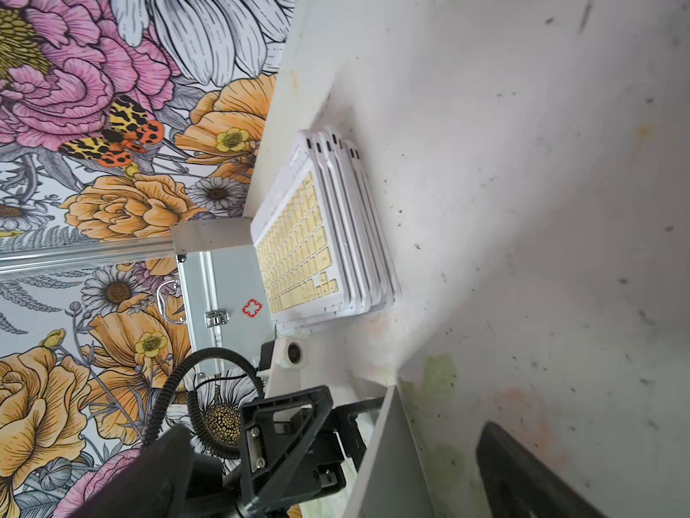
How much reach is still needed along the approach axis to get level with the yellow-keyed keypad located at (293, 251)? Roughly 22.4 centimetres ahead of the tips.
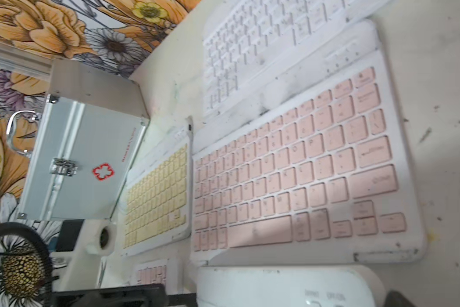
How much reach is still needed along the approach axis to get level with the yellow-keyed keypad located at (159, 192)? Roughly 29.7 centimetres ahead of the tips.
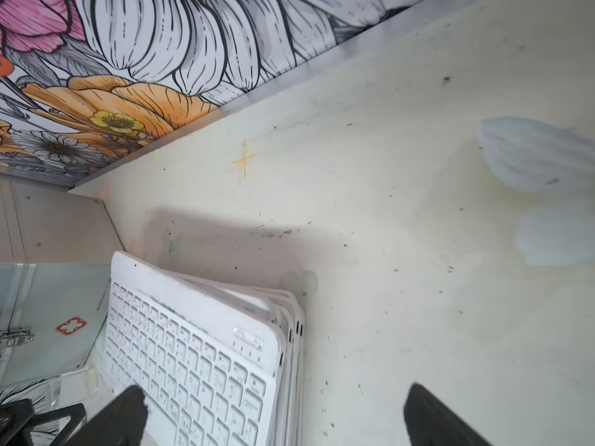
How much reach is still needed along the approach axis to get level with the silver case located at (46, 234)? Roughly 24.8 centimetres ahead of the tips.
